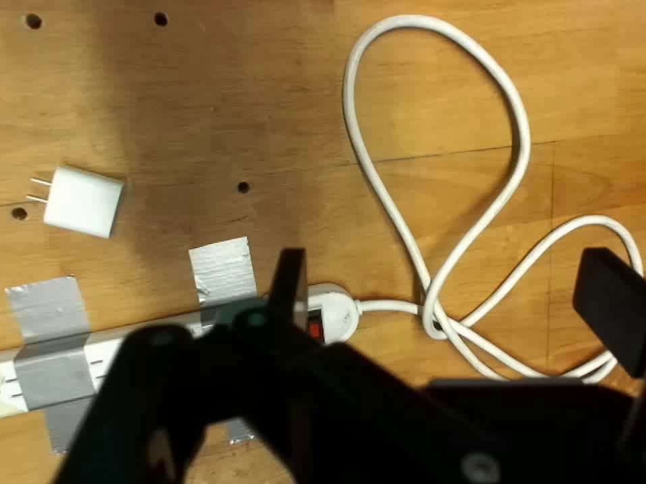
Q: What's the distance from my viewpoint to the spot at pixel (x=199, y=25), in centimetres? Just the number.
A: 37
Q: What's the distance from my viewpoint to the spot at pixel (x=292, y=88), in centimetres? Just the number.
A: 39
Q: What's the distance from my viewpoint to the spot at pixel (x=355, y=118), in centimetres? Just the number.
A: 40
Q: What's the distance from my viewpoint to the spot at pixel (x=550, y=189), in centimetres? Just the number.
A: 45
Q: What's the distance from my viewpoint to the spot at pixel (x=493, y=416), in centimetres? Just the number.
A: 8
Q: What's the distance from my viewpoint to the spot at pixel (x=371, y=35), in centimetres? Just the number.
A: 38
